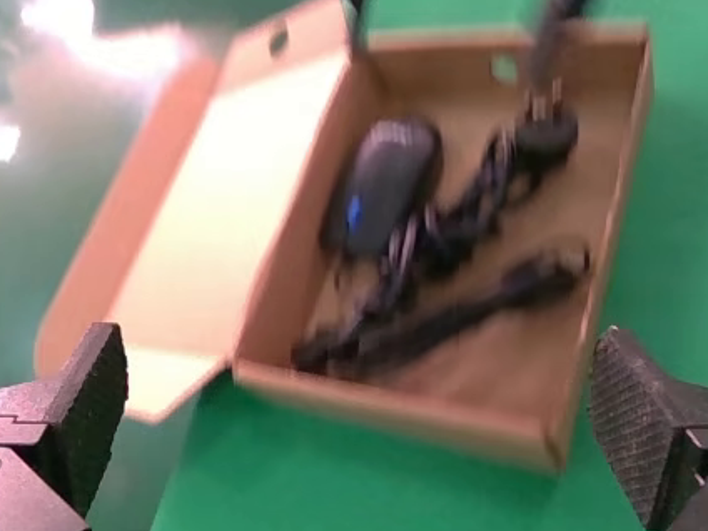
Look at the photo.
Between point (254,91) and point (533,217), which is further from where the shot was taken?
point (254,91)
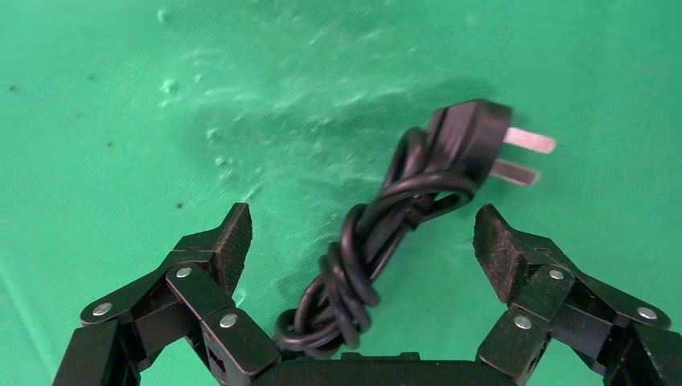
Between point (395,370) and point (234,182), which is further from where the shot was taken?
point (234,182)
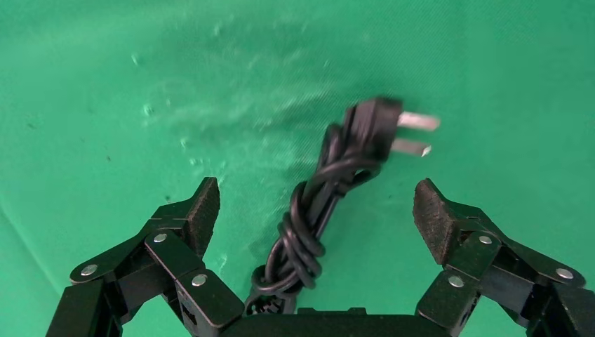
Between point (50,295) and point (556,199), which is further from where the shot was taken?
point (50,295)
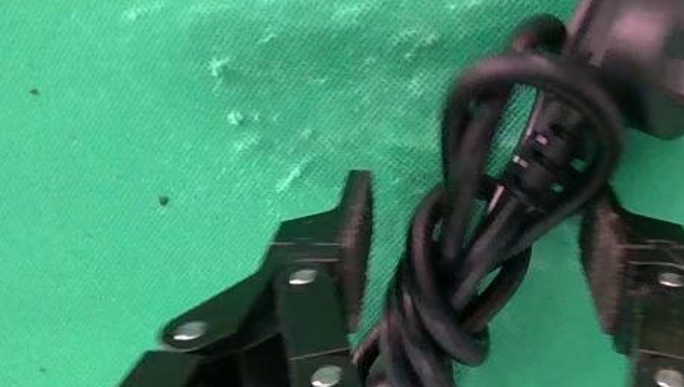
Between point (652,30) and point (560,337), which is further from where the shot was taken?
point (560,337)
